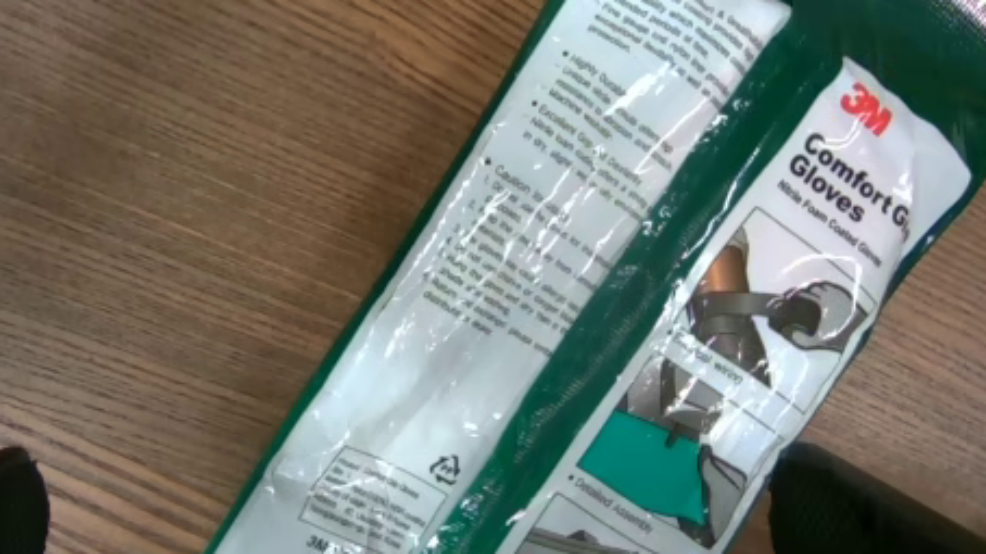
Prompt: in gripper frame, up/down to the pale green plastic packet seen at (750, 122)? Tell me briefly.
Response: Around 0.7 in up, I think.

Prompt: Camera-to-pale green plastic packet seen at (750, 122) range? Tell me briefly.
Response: Depth: 7.4 in.

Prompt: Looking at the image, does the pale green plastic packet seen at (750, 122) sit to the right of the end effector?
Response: Yes

